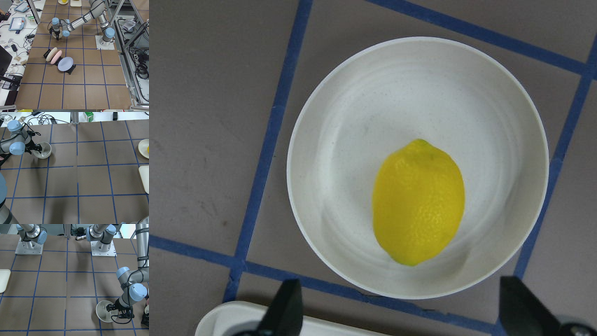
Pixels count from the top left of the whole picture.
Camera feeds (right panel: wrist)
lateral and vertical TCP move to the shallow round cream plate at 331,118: 4.6 cm left; 8.5 cm up.
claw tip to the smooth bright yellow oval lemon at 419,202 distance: 6.1 cm.
